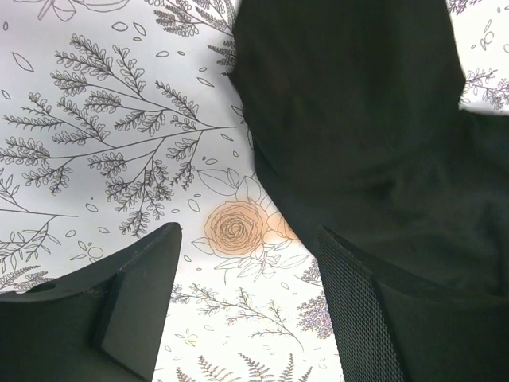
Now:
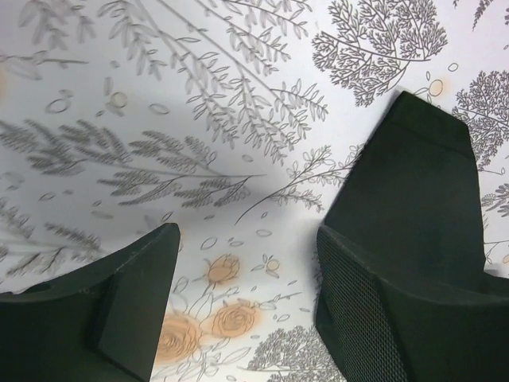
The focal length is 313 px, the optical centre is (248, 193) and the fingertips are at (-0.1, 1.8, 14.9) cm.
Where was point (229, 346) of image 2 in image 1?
[289, 249]
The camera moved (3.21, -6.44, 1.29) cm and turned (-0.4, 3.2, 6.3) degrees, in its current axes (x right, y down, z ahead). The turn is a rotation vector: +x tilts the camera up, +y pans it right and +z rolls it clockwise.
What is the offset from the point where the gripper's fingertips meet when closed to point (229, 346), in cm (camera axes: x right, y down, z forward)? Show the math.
Match in image 1: (289, 249)
Lens distortion: small
With the camera's turn undone = (289, 249) rotated by (0.4, -3.2, -6.3) degrees = (277, 243)
Disparity in y = 243 - 346 = -103 px
Pixels from centre = 243 - 193 = 50 px
Depth = (focal length * move down - pixels from centre * move ahead) / disparity = (313 * (-6.44) - 50 * 1.29) / (-103) = (-2015.72 - 64.5) / (-103) = -2080.22 / (-103) = 20.2 cm
Right of the camera = (x - centre x) * depth / focal length = (229 - 248) * 20.2 / 313 = -1.2 cm
Down from the camera = (y - centre y) * depth / focal length = (346 - 193) * 20.2 / 313 = 9.9 cm
From the fingertips = (right, down, depth) - fingertips = (-1.2, 9.9, 20.2) - (-0.1, 1.8, 14.9) = (-1.1, 8.1, 5.3) cm
Between the fingers? no
